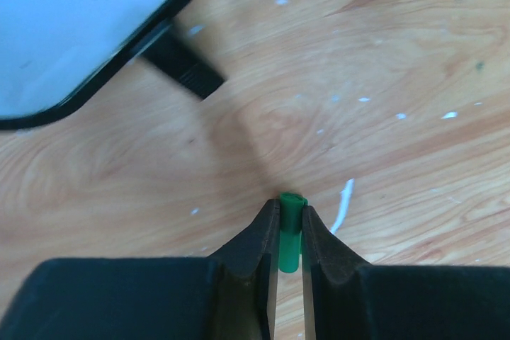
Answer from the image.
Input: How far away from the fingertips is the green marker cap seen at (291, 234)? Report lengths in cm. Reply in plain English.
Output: Right now, the green marker cap seen at (291, 234) is 1.1cm from the gripper tips.
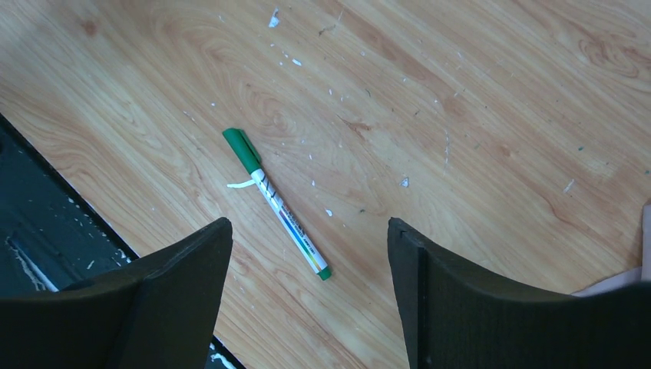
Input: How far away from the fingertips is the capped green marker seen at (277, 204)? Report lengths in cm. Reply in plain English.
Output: Right now, the capped green marker seen at (277, 204) is 11.0cm from the gripper tips.
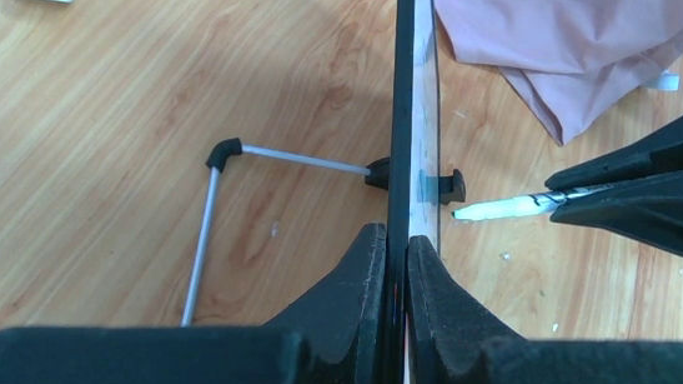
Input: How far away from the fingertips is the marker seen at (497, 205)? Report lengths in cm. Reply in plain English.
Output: Right now, the marker seen at (497, 205) is 11.9cm from the gripper tips.
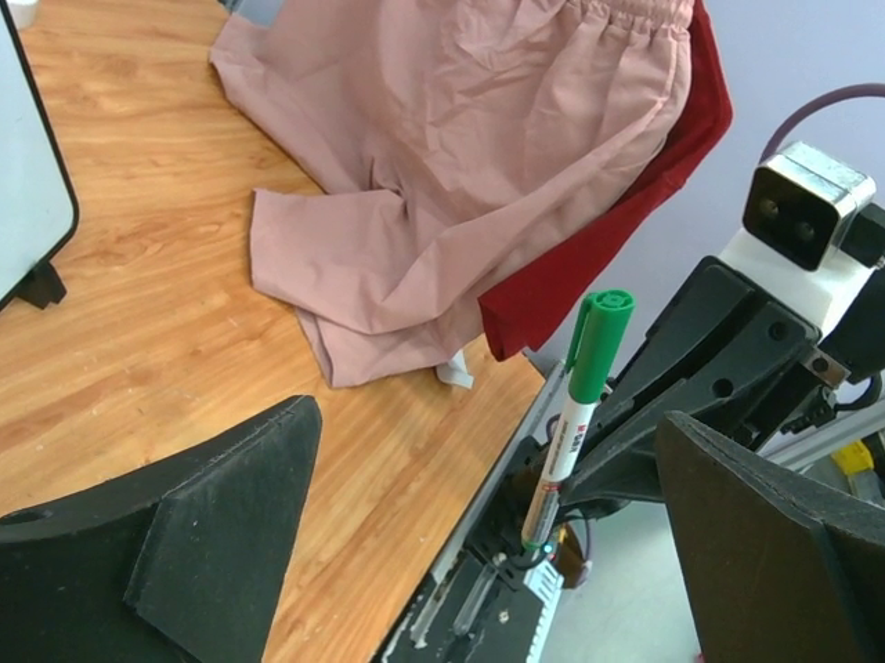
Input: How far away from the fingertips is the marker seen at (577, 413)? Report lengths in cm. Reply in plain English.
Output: Right now, the marker seen at (577, 413) is 5.8cm from the gripper tips.
